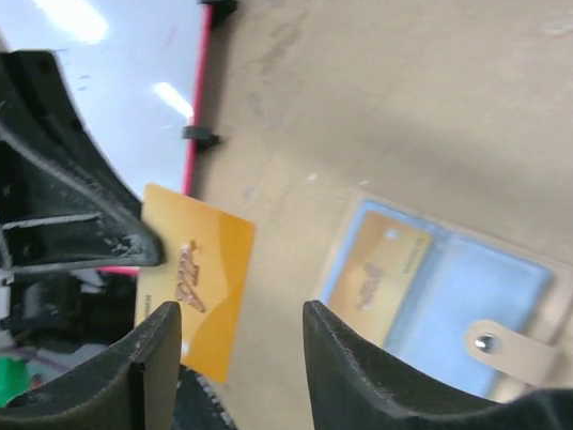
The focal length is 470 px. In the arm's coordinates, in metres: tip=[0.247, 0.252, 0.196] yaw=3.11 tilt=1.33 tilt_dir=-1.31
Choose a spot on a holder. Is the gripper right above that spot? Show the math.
Holder: at (468, 302)
Going straight down, the gripper lands at: (465, 344)
Offset right in the image ~ -0.007 m
Offset up in the image ~ 0.028 m
Image right, in the arm's axes = (cos(yaw), sin(yaw)) = (cos(3.11), sin(3.11)) = (-1.000, 0.032)
Image up, in the arm's axes = (-sin(yaw), cos(yaw)) = (-0.032, -1.000)
Move = offset right * image right + offset up * image up = -0.007 * (-1.000, 0.032) + 0.028 * (-0.032, -1.000) = (0.006, -0.028) m
Goal = tip + move = (0.247, 0.252) + (0.006, -0.028) = (0.253, 0.224) m
Length of the move = sqrt(0.006**2 + (-0.028)**2) = 0.029 m
Lined up (within 0.02 m)? 0.029 >= 0.02, so no
